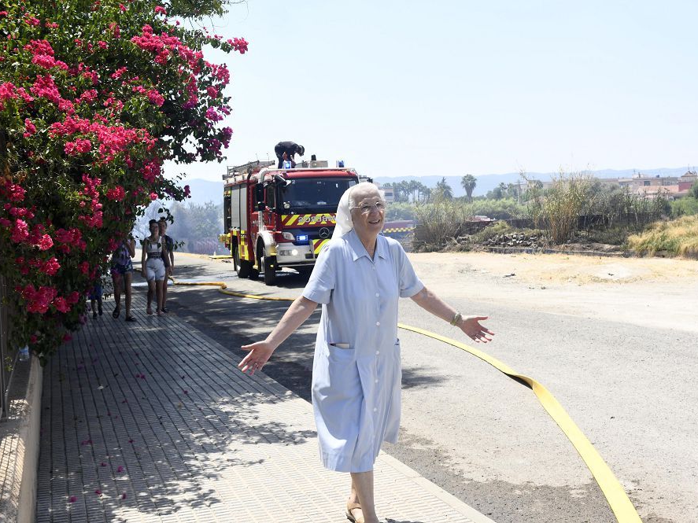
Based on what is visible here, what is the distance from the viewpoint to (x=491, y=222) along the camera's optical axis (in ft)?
123

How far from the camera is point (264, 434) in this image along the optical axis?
668 cm

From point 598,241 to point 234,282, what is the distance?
13529mm

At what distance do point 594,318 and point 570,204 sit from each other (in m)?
17.8

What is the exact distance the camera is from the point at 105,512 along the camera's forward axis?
4.93 metres

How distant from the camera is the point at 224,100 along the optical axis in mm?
14942

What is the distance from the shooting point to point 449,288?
70.9ft

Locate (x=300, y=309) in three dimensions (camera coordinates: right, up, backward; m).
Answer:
(-0.26, -0.26, -4.67)

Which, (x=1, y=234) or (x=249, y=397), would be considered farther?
(x=249, y=397)

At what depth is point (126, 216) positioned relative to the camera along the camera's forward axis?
8.70 metres

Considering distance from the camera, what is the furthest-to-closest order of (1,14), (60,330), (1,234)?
(1,14) → (60,330) → (1,234)

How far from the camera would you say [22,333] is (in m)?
6.54

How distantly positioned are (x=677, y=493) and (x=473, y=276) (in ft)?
63.8

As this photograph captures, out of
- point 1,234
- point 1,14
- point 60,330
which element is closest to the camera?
point 1,234

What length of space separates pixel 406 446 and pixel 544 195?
27415 millimetres

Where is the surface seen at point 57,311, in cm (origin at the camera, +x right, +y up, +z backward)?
(-254, -43, -746)

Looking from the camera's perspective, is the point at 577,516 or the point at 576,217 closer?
the point at 577,516

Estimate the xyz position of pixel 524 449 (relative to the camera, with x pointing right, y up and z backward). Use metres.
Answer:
(1.33, -1.42, -6.40)

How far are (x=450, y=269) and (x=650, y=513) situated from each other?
70.6 ft

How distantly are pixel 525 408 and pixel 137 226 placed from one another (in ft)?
22.8

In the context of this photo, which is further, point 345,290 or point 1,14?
point 1,14

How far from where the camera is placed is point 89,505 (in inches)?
199

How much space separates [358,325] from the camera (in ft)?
14.8
